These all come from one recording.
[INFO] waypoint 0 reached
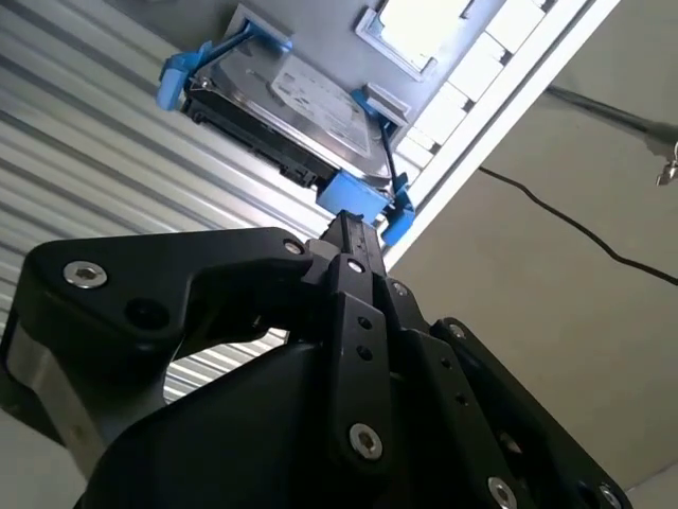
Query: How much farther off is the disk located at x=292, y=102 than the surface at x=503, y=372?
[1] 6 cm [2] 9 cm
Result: 2
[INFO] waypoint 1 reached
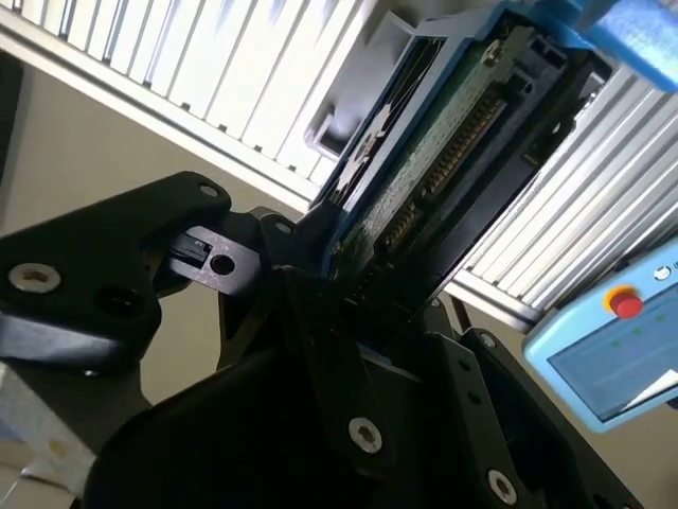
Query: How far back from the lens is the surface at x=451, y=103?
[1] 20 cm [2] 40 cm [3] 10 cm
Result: 3
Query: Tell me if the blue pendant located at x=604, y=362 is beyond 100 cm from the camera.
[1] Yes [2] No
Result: 2
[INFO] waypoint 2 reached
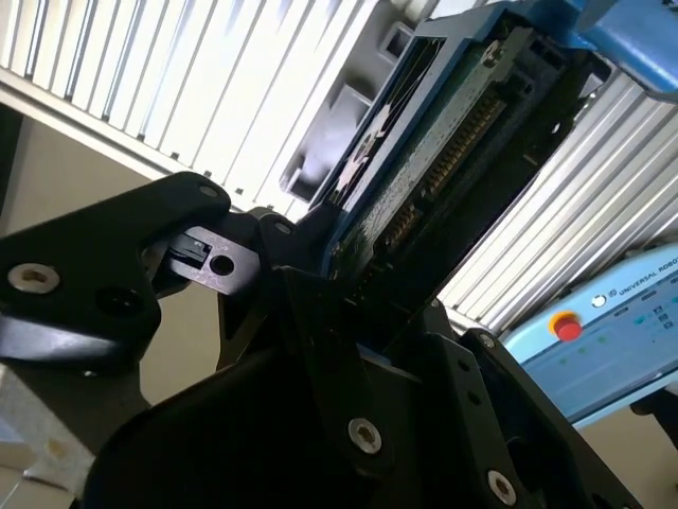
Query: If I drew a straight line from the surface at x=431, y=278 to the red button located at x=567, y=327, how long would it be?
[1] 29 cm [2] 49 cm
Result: 2
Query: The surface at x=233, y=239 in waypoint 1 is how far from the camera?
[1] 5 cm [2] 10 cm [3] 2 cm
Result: 2
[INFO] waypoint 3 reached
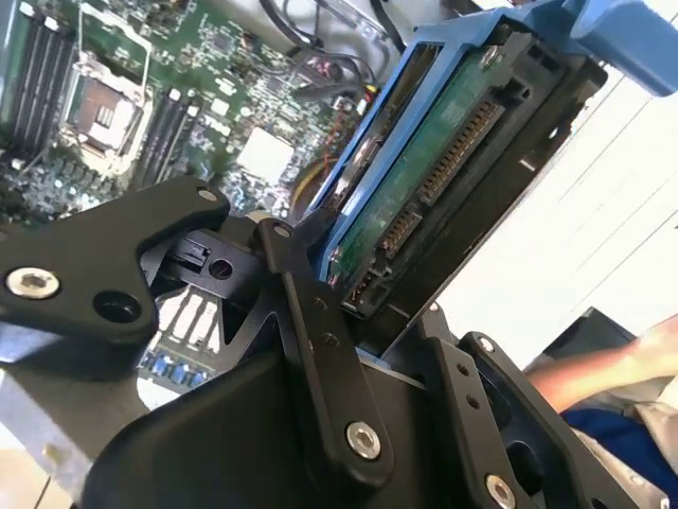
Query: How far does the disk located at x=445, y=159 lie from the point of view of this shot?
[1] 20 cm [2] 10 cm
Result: 2
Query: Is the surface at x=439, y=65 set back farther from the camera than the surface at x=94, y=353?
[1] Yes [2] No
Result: 1
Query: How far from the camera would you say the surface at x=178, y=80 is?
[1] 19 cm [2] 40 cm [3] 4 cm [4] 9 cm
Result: 2
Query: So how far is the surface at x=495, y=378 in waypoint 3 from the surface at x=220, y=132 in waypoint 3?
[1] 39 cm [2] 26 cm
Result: 1
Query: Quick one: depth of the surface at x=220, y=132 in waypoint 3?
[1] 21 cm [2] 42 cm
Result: 2
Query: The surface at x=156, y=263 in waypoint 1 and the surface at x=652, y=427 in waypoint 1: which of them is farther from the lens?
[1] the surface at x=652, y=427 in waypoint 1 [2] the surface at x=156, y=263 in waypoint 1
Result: 1
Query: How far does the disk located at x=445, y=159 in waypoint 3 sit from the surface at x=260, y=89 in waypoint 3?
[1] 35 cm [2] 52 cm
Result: 1
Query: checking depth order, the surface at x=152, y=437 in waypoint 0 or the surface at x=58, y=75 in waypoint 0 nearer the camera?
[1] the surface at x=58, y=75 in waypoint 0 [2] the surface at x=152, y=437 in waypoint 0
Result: 2
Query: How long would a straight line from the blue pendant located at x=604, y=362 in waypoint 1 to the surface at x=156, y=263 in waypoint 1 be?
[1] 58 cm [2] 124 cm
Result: 1
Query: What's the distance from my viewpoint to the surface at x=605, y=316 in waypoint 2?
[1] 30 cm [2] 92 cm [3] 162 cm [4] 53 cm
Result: 4
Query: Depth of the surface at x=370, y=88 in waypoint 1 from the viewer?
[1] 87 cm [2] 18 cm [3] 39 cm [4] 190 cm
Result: 3
